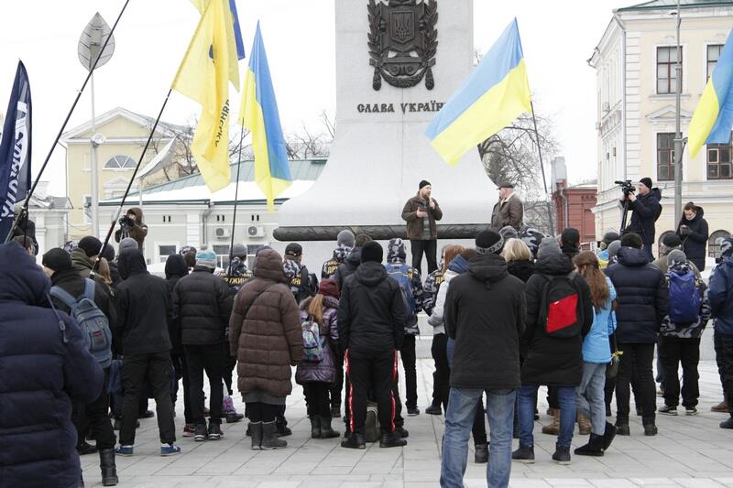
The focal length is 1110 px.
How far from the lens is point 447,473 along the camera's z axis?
23.7 feet

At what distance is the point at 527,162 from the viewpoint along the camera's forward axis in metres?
54.4

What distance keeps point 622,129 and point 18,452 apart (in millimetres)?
54851

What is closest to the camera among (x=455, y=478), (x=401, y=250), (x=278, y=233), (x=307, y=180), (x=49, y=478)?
(x=49, y=478)

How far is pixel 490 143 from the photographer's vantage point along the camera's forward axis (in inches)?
2095

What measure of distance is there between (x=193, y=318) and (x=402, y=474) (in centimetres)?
275

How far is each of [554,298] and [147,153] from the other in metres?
70.5

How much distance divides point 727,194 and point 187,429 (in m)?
47.6

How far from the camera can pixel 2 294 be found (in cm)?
508

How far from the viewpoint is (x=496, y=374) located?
7.30m

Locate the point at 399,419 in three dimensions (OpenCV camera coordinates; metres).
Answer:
(0.29, 1.58, 9.92)

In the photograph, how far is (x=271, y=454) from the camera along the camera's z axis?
9.43 meters

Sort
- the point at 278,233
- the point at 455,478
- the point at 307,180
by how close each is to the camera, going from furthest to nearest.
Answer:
the point at 307,180, the point at 278,233, the point at 455,478

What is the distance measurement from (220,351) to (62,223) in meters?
58.1

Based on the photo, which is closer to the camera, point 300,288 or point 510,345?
point 510,345

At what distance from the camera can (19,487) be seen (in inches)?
195

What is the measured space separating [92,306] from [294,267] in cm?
322

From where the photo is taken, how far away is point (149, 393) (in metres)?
9.68

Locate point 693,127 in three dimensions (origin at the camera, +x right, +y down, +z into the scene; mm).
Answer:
(4237, -1509, 14336)

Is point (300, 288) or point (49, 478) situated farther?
point (300, 288)

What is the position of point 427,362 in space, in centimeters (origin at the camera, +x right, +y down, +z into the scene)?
(88, 172, 1605)

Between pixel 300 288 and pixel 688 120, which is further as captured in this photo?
pixel 688 120

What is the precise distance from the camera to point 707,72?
55.0 meters
